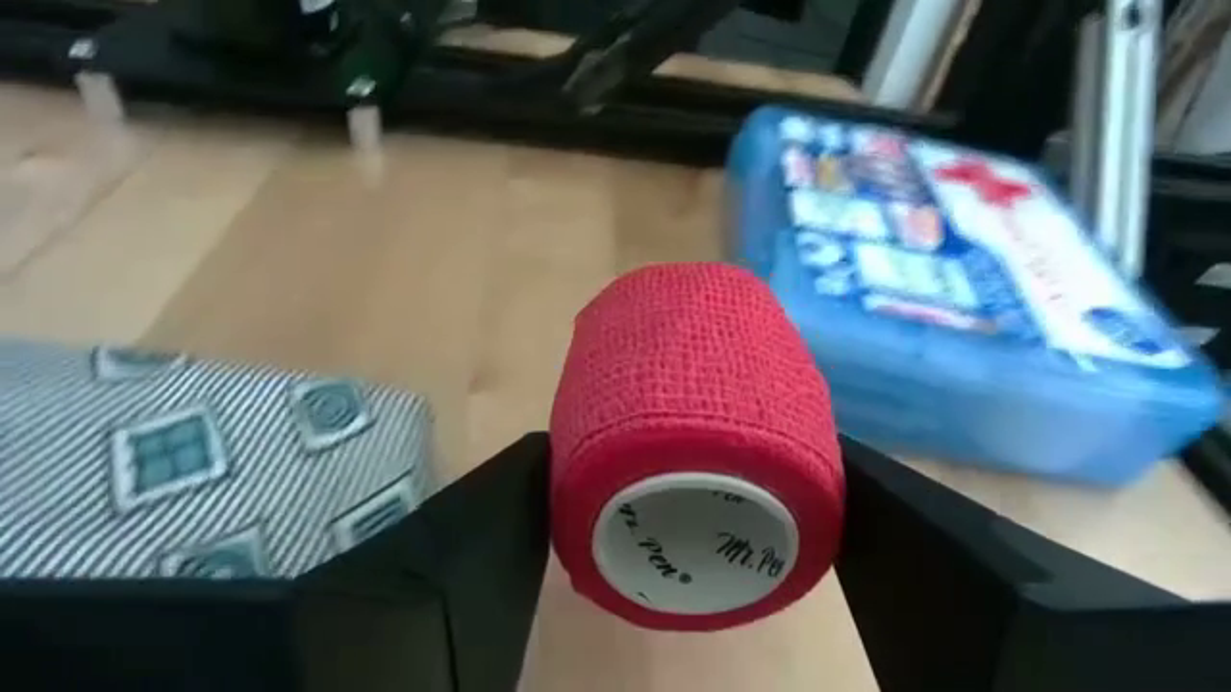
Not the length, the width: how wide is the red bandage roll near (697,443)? Looks like 0.041 metres.
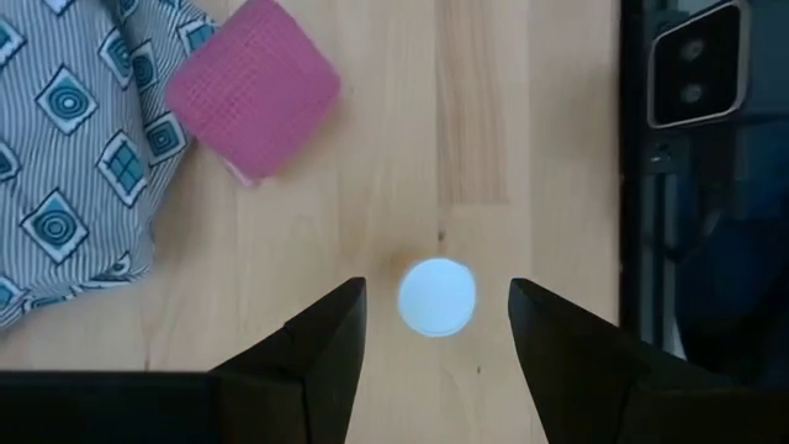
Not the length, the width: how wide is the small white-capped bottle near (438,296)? Looks like 0.026 metres.
